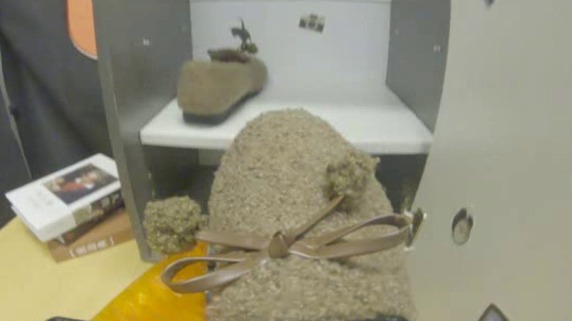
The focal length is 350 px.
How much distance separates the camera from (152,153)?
16.79 inches

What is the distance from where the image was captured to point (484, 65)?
24.8 cm

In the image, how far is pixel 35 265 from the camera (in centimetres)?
51.3

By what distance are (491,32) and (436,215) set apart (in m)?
0.213

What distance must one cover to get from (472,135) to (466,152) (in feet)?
0.068

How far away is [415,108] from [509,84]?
0.793 feet

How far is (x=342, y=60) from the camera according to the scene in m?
0.563

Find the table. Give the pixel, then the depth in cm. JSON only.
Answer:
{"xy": [11, 298], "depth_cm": 42.5}

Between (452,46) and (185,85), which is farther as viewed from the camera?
(185,85)

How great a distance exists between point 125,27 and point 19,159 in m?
0.875

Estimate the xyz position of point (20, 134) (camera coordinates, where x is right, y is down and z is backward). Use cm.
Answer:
(-81.4, -6.3, -85.3)

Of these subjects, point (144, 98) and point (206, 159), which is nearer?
point (144, 98)

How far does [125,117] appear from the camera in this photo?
34.5 centimetres

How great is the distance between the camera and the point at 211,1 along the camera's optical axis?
515 millimetres

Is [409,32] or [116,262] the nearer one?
[409,32]

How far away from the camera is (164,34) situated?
42.0 cm

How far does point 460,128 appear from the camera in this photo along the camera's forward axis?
0.300m

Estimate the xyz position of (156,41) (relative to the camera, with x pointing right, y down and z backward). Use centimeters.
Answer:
(-16.4, -17.3, -40.1)

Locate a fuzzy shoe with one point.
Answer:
(302, 224)

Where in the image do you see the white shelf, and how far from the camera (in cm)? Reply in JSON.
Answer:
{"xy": [372, 128], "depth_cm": 40.4}
